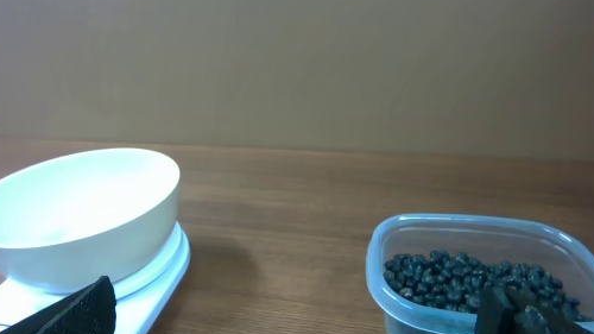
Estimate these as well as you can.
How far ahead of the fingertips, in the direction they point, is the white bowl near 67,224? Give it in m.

0.248

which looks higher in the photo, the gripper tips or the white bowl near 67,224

the white bowl near 67,224

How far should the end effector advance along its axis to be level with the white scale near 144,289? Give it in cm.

18.0

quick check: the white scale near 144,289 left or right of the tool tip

left

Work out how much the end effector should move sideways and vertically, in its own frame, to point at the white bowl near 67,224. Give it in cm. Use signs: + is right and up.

[-23.7, -14.4]

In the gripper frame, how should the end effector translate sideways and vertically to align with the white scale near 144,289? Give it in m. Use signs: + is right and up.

[-0.136, -0.164]

